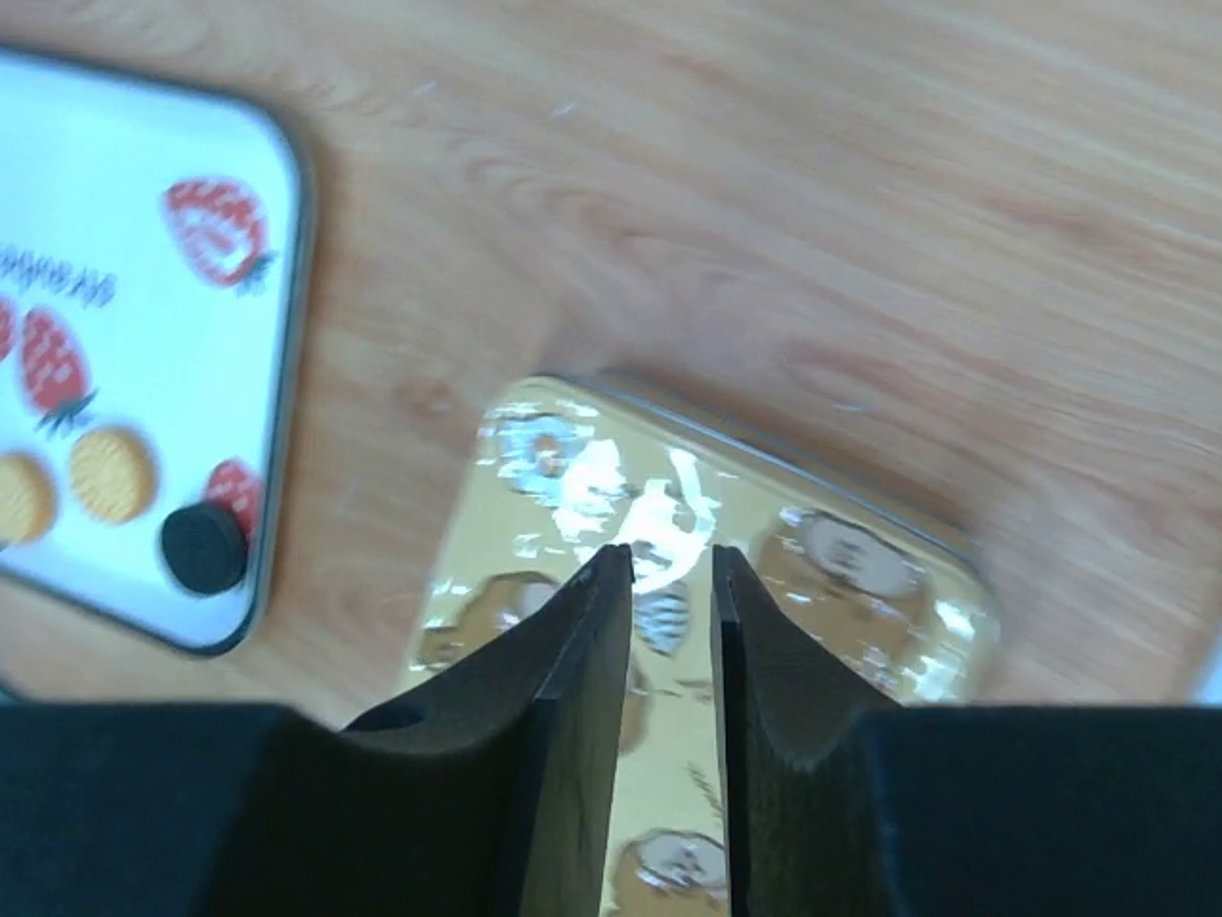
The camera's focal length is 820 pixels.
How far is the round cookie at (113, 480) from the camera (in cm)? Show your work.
Physical size ≈ 4.7 cm
Opposite edges: (113, 428), (113, 522)
Apparent size = 522 - 428 = 94 px
Distance from the camera = focal length * physical size / apparent size = 820 * 4.7 / 94 = 41.0 cm
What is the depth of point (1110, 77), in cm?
27.3
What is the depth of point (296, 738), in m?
0.04
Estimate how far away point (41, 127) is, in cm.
40.4
